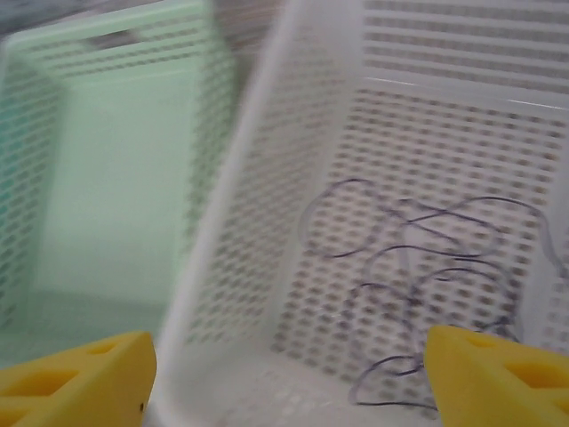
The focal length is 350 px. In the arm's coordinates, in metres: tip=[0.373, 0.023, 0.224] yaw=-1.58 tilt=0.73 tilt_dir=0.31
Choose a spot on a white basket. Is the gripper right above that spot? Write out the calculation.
White basket: pixel (255, 355)
Where the gripper would land: (358, 314)
Gap right in the picture ≈ -0.085 m
Gap up in the picture ≈ -0.031 m
Picture right, in the arm's axes = (cos(yaw), sin(yaw)) = (cos(-1.58), sin(-1.58)) = (-0.009, -1.000)
Picture up, in the arm's axes = (-sin(yaw), cos(yaw)) = (1.000, -0.009)
Move = gap right × picture right + gap up × picture up = -0.085 × (-0.009, -1.000) + (-0.031) × (1.000, -0.009) = (-0.030, 0.085) m
Goal = tip + move = (0.373, 0.023) + (-0.030, 0.085) = (0.343, 0.108) m
Distance to move = √((-0.030)² + 0.085²) = 0.090 m
Lined up (within 0.02 m)? 0.090 ≥ 0.02, so no
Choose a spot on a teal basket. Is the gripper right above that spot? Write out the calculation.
Teal basket: pixel (117, 100)
Where the gripper would land: (358, 314)
Gap right in the picture ≈ -0.269 m
Gap up in the picture ≈ 0.252 m
Picture right, in the arm's axes = (cos(yaw), sin(yaw)) = (cos(-1.58), sin(-1.58)) = (-0.009, -1.000)
Picture up, in the arm's axes = (-sin(yaw), cos(yaw)) = (1.000, -0.009)
Move = gap right × picture right + gap up × picture up = -0.269 × (-0.009, -1.000) + 0.252 × (1.000, -0.009) = (0.254, 0.267) m
Goal = tip + move = (0.373, 0.023) + (0.254, 0.267) = (0.627, 0.290) m
Distance to move = √(0.254² + 0.267²) = 0.369 m
Lined up (within 0.02 m)? 0.369 ≥ 0.02, so no
